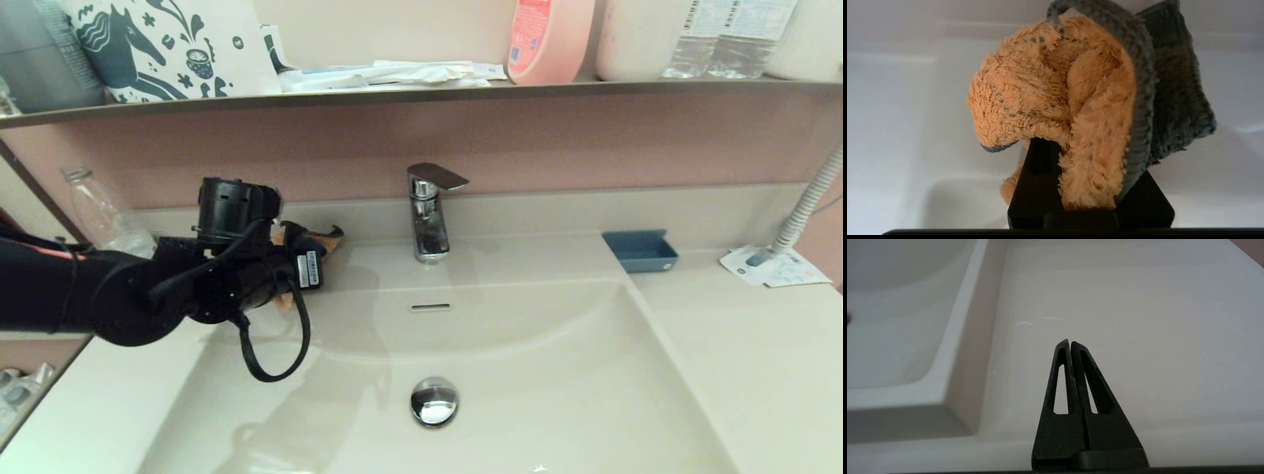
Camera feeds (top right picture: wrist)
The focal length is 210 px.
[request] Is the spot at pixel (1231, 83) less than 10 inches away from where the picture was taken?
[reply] Yep.
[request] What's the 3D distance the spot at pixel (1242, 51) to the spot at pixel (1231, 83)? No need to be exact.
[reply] ~1 inch.
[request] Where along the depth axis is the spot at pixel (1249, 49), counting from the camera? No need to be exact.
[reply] ~7 inches.
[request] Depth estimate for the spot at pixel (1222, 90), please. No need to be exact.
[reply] ~7 inches.
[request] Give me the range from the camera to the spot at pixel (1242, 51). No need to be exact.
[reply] ~7 inches.
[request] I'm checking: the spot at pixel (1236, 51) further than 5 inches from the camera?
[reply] Yep.
